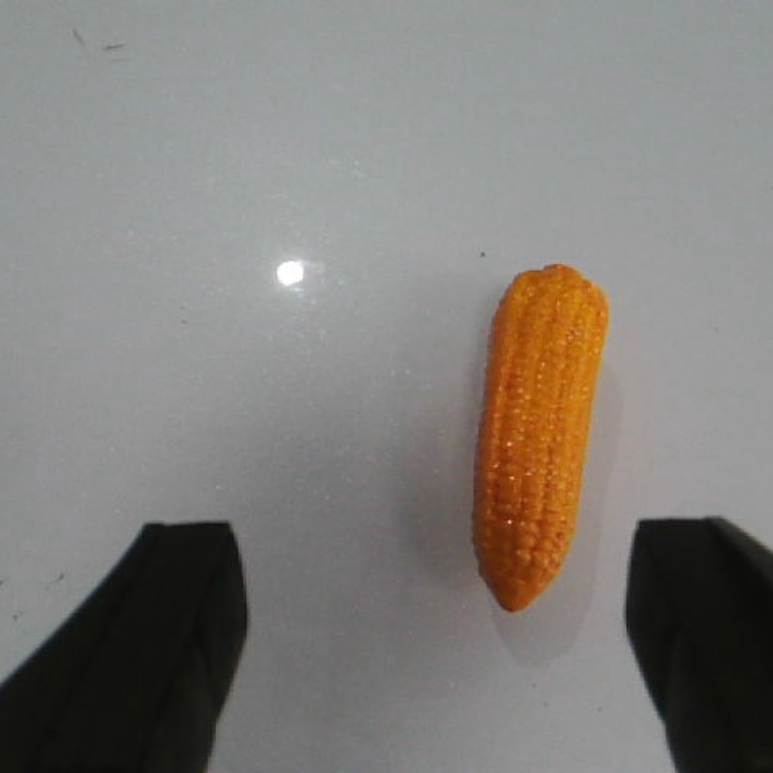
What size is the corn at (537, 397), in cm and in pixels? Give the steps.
Physical span: about 13.6 cm
Edges: (504, 608), (559, 265)
Apparent span = sqrt((559 - 504)^2 + (608 - 265)^2) = 347 px
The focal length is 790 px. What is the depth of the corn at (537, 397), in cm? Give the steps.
Distance = focal length * physical span / apparent span = 790 * 13.6 / 347 = 31.0 cm
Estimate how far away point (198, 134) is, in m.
0.404
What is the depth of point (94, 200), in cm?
38.8
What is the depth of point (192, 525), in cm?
10.5
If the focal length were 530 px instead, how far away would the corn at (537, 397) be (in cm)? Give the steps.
Distance = focal length * physical span / apparent span = 530 * 13.6 / 347 = 20.8 cm
